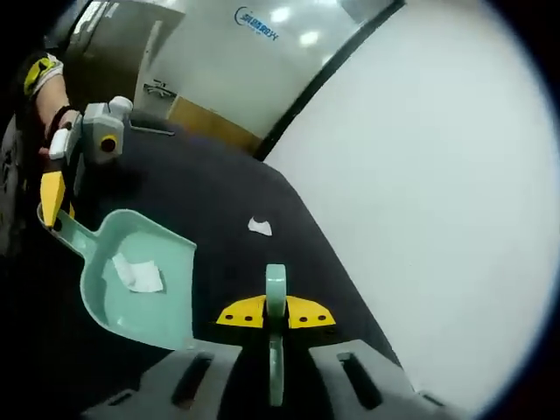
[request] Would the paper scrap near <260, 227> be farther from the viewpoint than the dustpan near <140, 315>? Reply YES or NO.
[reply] YES.
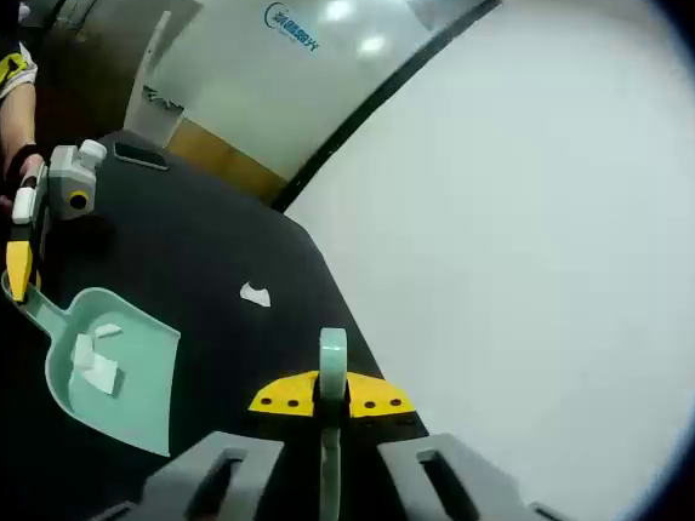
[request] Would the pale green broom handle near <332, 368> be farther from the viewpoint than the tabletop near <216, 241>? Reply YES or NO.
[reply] NO.
